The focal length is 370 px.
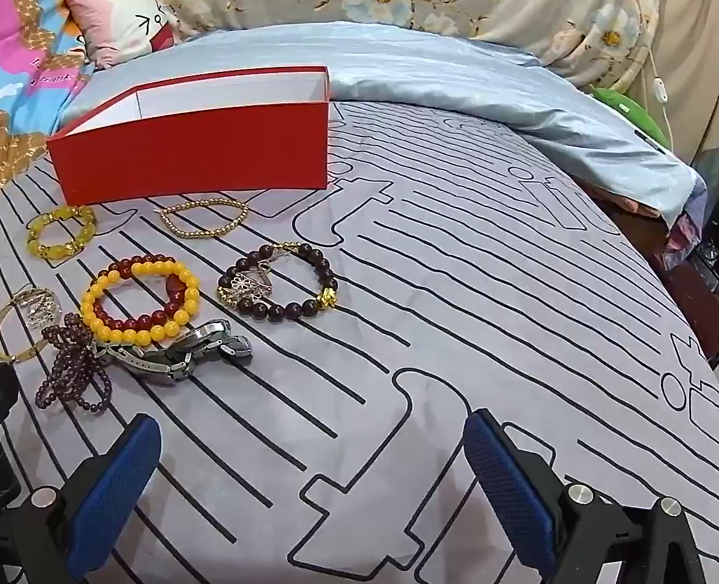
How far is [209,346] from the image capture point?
14.9cm

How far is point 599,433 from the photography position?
0.455 ft

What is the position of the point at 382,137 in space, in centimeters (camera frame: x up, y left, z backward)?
(15.6, -2.6, -35.8)

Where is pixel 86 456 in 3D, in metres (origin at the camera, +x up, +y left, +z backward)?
(-0.066, 0.108, -0.110)

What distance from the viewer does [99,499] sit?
0.190 ft

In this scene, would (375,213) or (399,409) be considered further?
(375,213)

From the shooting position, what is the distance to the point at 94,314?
0.508ft

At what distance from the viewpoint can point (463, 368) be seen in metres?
0.163

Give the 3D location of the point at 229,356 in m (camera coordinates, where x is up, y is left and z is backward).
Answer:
(-0.029, 0.057, -0.158)

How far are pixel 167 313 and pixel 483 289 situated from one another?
168mm

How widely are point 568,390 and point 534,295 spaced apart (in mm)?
63

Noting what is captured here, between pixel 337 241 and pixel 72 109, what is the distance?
1.716ft

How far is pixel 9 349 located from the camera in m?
0.140

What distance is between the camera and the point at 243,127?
0.226 m

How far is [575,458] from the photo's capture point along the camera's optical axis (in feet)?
0.427

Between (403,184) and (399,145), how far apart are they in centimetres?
8.4

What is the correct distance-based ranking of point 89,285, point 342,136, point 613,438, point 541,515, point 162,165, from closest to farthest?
1. point 541,515
2. point 613,438
3. point 89,285
4. point 162,165
5. point 342,136

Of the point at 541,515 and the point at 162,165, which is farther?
the point at 162,165

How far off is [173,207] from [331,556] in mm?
235

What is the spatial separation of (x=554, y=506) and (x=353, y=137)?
0.355 m

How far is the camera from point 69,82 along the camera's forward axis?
17.60 inches

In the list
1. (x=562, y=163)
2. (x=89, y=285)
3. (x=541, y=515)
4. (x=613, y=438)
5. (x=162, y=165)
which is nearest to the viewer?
(x=541, y=515)
